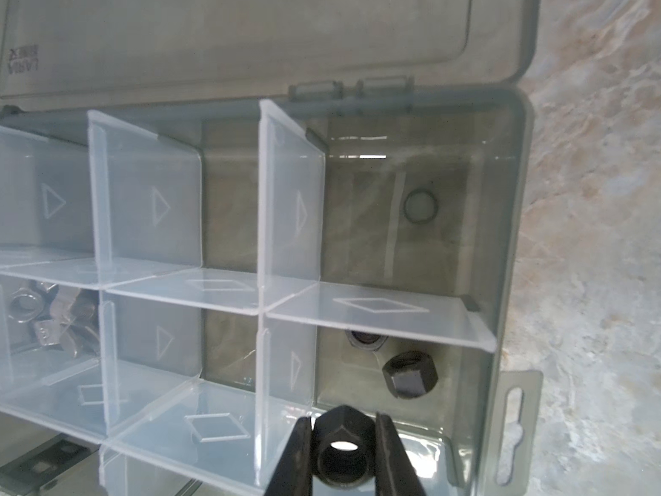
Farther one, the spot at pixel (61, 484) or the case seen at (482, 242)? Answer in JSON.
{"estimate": "spot at pixel (61, 484)"}
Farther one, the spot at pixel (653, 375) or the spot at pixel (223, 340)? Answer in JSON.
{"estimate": "spot at pixel (223, 340)"}
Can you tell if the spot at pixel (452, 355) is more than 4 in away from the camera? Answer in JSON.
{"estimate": true}
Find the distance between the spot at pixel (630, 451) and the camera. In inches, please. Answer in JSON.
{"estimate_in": 4.3}
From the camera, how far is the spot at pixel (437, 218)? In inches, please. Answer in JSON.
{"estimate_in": 5.1}
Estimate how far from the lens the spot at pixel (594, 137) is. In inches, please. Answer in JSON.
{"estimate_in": 4.4}
